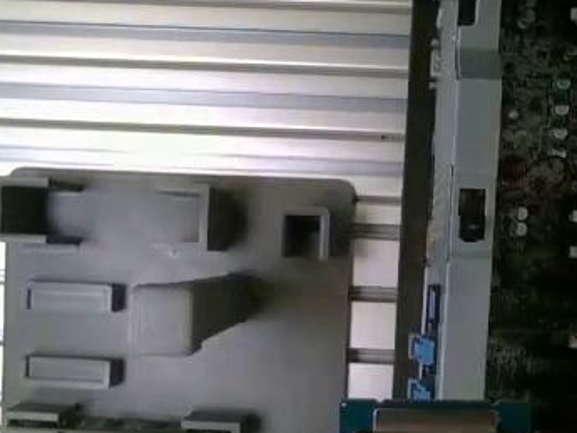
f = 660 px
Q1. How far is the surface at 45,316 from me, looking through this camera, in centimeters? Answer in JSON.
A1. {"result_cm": 43.7}

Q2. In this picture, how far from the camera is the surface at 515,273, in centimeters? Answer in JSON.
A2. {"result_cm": 37.9}

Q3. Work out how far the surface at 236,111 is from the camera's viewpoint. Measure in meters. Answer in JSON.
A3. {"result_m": 0.433}

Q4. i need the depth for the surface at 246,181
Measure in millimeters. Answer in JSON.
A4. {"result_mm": 424}

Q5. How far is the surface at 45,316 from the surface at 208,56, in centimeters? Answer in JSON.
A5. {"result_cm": 19.4}

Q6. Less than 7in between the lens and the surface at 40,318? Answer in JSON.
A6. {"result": false}

